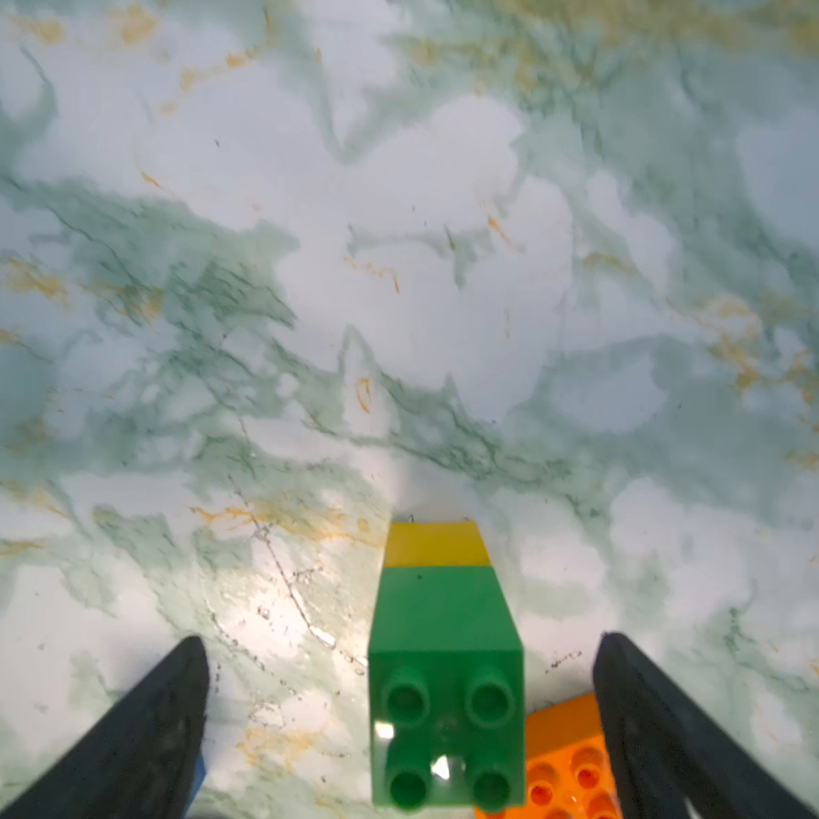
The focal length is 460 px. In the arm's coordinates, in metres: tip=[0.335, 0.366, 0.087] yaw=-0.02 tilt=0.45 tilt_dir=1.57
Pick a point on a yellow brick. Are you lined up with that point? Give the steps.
Yellow brick: at (421, 544)
Where the gripper would land: (392, 662)
Offset right in the picture ≈ 0.009 m
Offset up in the picture ≈ 0.007 m
Picture right, in the arm's axes = (cos(yaw), sin(yaw)) = (cos(-0.02), sin(-0.02)) = (1.000, -0.020)
Picture up, in the arm's axes = (-sin(yaw), cos(yaw)) = (0.020, 1.000)
Move = offset right × picture right + offset up × picture up = 0.009 × (1.000, -0.020) + 0.007 × (0.020, 1.000) = (0.009, 0.007) m
Target = tip + move = (0.335, 0.366) + (0.009, 0.007) = (0.344, 0.373) m
Distance to move = √(0.009² + 0.007²) = 0.011 m
Lined up (within 0.02 m)? 0.011 < 0.02, so yes
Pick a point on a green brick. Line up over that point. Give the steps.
Green brick: at (443, 638)
Where the gripper would land: (392, 662)
Offset right in the picture ≈ 0.011 m
Offset up in the picture ≈ 0.005 m
Picture right, in the arm's axes = (cos(yaw), sin(yaw)) = (cos(-0.02), sin(-0.02)) = (1.000, -0.020)
Picture up, in the arm's axes = (-sin(yaw), cos(yaw)) = (0.020, 1.000)
Move = offset right × picture right + offset up × picture up = 0.011 × (1.000, -0.020) + 0.005 × (0.020, 1.000) = (0.011, 0.005) m
Target = tip + move = (0.335, 0.366) + (0.011, 0.005) = (0.346, 0.371) m
Distance to move = √(0.011² + 0.005²) = 0.012 m
Lined up before the move (within 0.02 m)? 0.012 < 0.02, so yes
